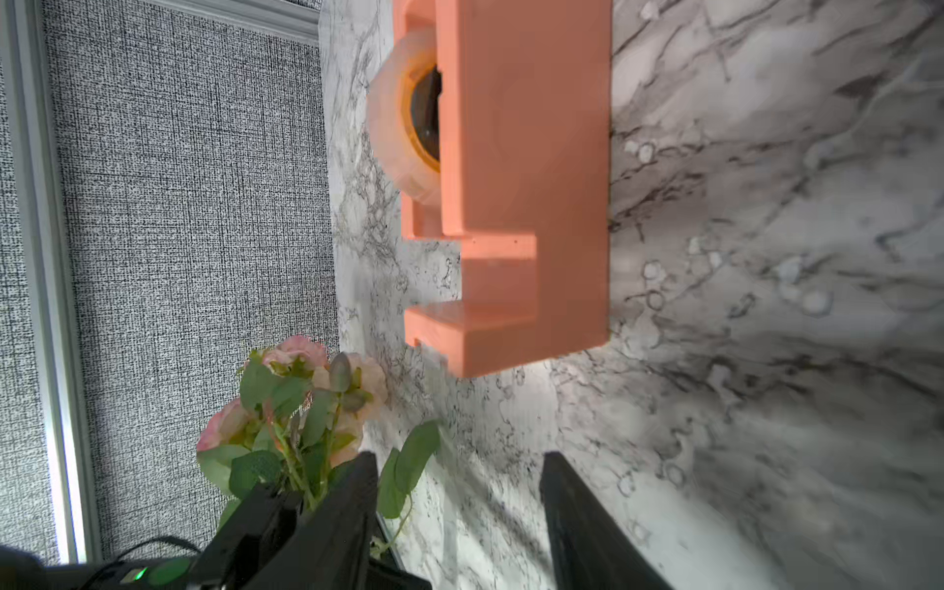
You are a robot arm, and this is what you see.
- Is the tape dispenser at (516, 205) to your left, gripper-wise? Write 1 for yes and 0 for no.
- 0
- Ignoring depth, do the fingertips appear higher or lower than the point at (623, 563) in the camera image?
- higher
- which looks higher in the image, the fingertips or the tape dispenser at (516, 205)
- the tape dispenser at (516, 205)
